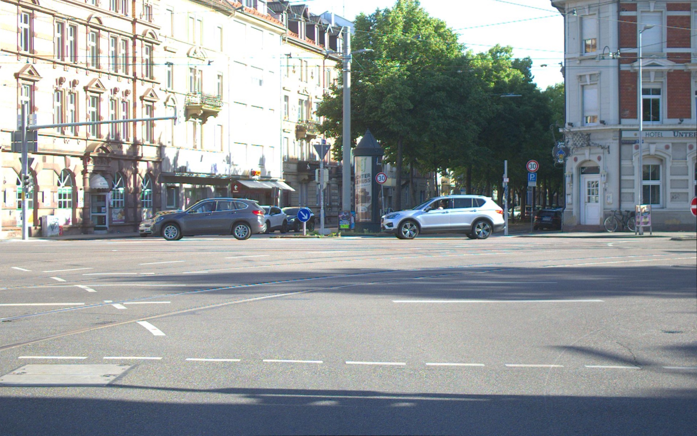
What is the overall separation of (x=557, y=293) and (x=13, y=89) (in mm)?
45648

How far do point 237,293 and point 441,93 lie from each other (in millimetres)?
52282

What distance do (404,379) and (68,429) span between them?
10.6ft

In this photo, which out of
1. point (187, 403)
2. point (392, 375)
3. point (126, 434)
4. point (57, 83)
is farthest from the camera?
point (57, 83)

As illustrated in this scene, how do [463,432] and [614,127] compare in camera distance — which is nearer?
[463,432]

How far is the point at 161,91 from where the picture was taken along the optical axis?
75020mm

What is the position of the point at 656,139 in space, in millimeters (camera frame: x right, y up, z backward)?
(14319, 3403, -57471)

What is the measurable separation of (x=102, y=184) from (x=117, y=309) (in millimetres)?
53513

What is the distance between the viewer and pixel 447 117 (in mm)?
68815

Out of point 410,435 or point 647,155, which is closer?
point 410,435

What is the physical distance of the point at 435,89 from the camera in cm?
6822

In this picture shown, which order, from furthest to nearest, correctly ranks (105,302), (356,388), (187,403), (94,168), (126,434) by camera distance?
(94,168), (105,302), (356,388), (187,403), (126,434)

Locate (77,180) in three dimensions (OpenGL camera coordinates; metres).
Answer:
(-14.32, 1.76, -66.41)

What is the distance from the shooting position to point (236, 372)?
33.6 feet

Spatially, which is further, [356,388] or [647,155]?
[647,155]

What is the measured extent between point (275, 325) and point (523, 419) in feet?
19.1

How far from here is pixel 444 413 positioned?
8.60m

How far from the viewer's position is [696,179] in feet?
189

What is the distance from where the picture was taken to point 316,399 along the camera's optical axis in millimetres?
8999

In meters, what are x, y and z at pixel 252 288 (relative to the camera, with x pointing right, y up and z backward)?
(-1.42, -1.13, -18.96)

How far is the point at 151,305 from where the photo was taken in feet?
53.1

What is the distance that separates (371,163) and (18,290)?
46.7 meters

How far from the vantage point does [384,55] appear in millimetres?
69830
